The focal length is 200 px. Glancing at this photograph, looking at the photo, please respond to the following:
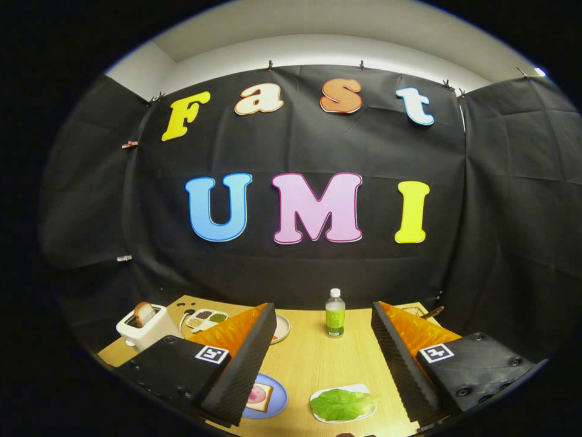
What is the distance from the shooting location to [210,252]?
85.0 centimetres

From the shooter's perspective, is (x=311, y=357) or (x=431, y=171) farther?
(x=431, y=171)

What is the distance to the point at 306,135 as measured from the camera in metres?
0.764

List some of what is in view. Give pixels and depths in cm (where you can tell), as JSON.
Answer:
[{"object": "round plate", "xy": [281, 328]}, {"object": "green label", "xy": [334, 317], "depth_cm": 51.6}, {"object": "leafy greens", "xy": [342, 404]}, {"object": "white toaster", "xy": [143, 329]}, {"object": "blue plate", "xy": [279, 394]}, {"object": "wooden table", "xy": [310, 358], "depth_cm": 44.1}]

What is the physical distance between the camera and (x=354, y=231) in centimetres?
76.7

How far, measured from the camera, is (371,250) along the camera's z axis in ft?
2.526

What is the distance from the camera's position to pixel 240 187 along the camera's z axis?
31.81 inches

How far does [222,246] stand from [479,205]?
1.258 meters

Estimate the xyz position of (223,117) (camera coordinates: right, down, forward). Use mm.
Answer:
(-350, -552, 805)

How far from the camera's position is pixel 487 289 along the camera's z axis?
55.1cm

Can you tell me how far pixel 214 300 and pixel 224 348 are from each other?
0.969m

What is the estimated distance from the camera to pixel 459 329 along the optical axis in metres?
0.616

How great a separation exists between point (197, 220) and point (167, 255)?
30.8 cm

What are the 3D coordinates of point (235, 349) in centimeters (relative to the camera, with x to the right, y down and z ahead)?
(-3.3, 7.6, 8.0)

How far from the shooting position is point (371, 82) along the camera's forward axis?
707 mm

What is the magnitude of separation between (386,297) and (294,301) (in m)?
0.428

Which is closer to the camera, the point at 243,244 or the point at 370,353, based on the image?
the point at 370,353
